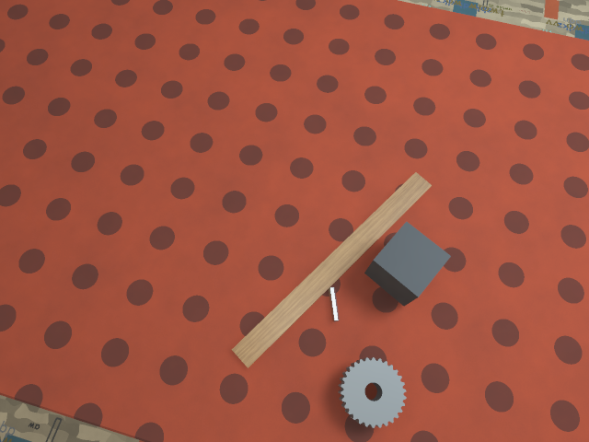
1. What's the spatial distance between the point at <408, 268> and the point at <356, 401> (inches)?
4.7
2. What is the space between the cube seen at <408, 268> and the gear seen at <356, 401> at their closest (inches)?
2.2
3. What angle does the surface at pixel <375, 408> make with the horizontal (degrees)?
0
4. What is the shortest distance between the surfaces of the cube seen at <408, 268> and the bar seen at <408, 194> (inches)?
0.4
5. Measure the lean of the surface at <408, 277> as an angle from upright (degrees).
90
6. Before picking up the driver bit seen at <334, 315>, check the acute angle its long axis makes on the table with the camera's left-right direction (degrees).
84
